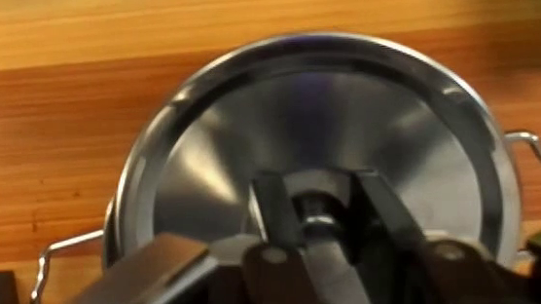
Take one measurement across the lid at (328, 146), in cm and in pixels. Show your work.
Physical size ≈ 8.9 cm
Opposite edges: (136, 142), (508, 150)
Size in pixels = √((508 - 136)² + (150 - 142)²) = 372 px
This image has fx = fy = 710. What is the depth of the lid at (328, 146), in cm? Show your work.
Distance = focal length × physical size / size in pixels = 710 × 8.9 / 372 = 17.0 cm
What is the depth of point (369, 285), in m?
0.151
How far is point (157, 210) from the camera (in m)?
0.179
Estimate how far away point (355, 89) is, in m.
0.171
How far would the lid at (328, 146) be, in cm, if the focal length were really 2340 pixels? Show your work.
Distance = focal length × physical size / size in pixels = 2340 × 8.9 / 372 = 56.0 cm
